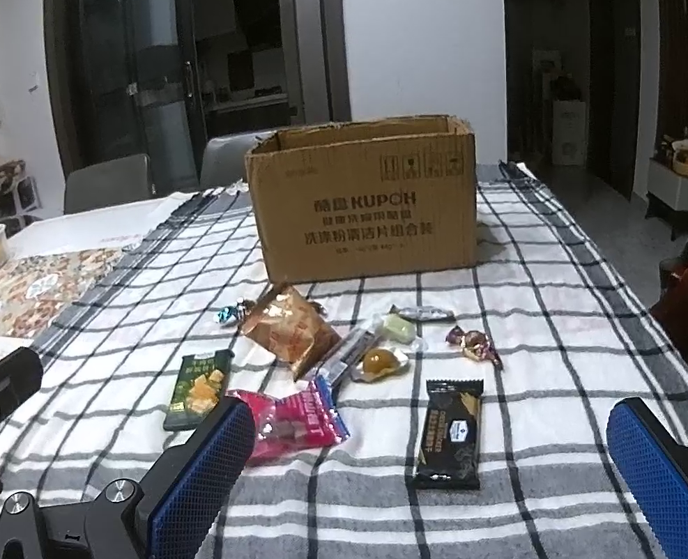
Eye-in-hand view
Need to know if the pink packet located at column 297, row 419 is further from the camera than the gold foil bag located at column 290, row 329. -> No
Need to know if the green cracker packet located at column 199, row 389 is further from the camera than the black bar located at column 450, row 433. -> Yes
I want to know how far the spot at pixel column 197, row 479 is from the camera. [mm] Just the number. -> 82
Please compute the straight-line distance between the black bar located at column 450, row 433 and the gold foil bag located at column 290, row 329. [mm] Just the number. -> 149
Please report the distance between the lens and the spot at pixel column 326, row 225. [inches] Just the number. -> 17.5
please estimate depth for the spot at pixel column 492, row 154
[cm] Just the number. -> 155.0
